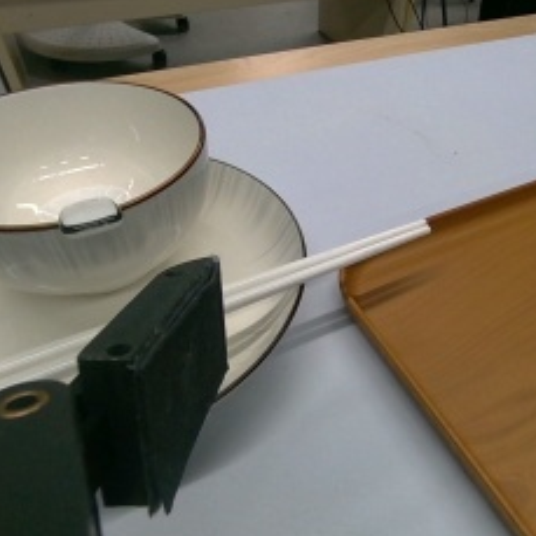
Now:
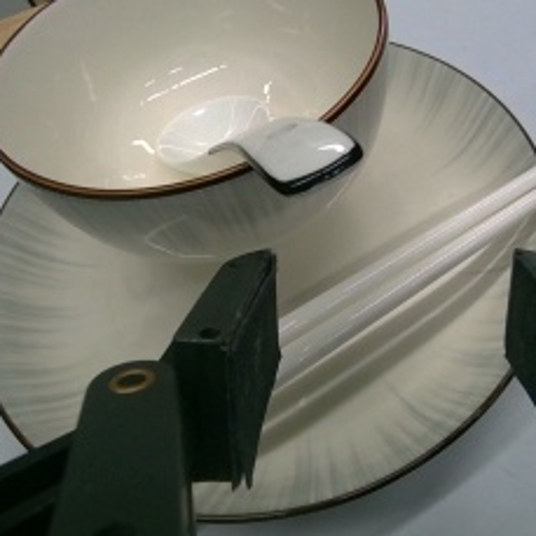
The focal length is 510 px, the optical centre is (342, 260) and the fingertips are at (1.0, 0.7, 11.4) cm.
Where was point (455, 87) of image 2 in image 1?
[271, 206]
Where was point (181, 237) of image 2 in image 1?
[40, 271]
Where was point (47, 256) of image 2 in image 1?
out of view
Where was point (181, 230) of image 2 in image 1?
[41, 265]
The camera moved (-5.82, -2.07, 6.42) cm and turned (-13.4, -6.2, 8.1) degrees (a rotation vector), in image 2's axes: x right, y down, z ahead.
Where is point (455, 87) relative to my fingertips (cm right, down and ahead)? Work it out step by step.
Match in image 1: (271, 206)
Lens distortion: small
With the camera's turn undone = (271, 206) rotated by (13.4, 6.2, -8.1) degrees = (309, 89)
Parallax in x = 309 − 455 = -146 px
Pixels from centre = 309 − 342 = -33 px
Depth = (focal length × move right − pixels from centre × move ahead) ÷ parallax = (510 × (-5.82) − (-33) × 6.42) ÷ (-146) = (-2968.2 − (-211.86)) ÷ (-146) = -2756.34 ÷ (-146) = 18.9 cm
Right of the camera = (x − centre x) × depth ÷ focal length = (455 − 342) × 18.9 ÷ 510 = 4.2 cm
Down from the camera = (y − centre y) × depth ÷ focal length = (87 − 260) × 18.9 ÷ 510 = -6.4 cm
From the fingertips = (right, down, depth) − fingertips = (4.2, -6.4, 18.9) − (1.0, 0.7, 11.4) = (3.2, -7.1, 7.5) cm
Between the fingers? no
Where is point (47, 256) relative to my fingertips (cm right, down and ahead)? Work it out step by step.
Match in image 1: out of view, so can't triangulate
Depth ≈ 17.7 cm
Right of the camera = (x − centre x) × depth ÷ focal length = (47 − 342) × 17.7 ÷ 510 = -10.2 cm
Down from the camera = (y − centre y) × depth ÷ focal length = (256 − 260) × 17.7 ÷ 510 = -0.1 cm
From the fingertips = (right, down, depth) − fingertips = (-10.2, -0.1, 17.7) − (1.0, 0.7, 11.4) = (-11.2, -0.8, 6.3) cm
Between the fingers? no
